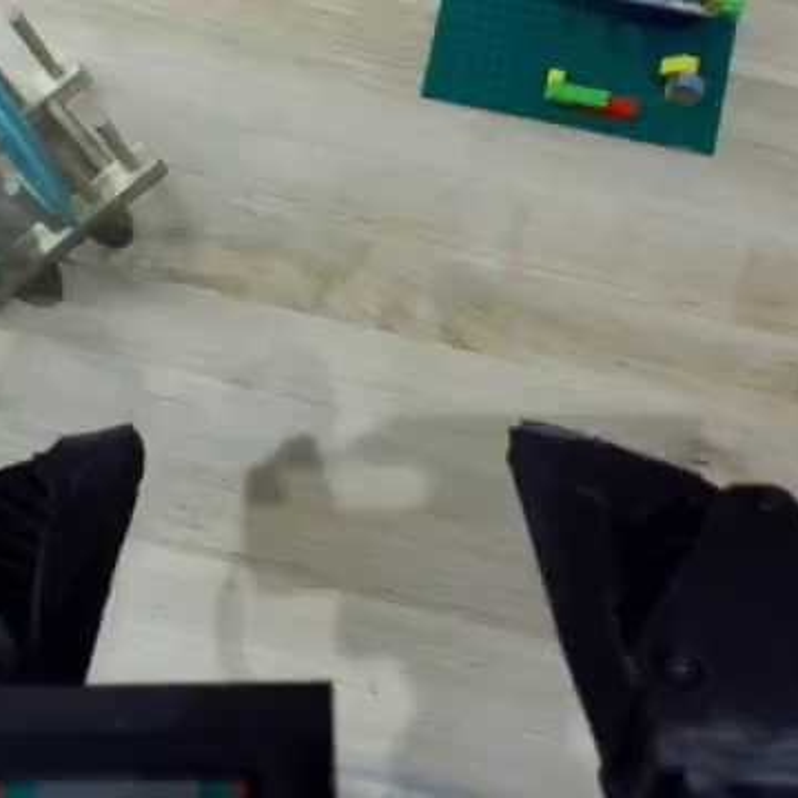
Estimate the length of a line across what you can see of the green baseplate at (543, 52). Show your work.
Actual size ~ 16.0 cm
Endpoints: (435, 32), (725, 86)
Size in the image = sqrt((725 - 435)**2 + (86 - 32)**2) = 295 px
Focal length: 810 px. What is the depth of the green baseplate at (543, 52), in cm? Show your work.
Distance from the camera = focal length * actual size / size in the image = 810 * 16.0 / 295 = 43.9 cm
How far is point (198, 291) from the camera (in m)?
0.436
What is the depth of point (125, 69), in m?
0.449
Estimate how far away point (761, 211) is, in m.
0.436
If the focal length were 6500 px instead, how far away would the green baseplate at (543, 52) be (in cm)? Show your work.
Distance from the camera = focal length * actual size / size in the image = 6500 * 16.0 / 295 = 352.5 cm
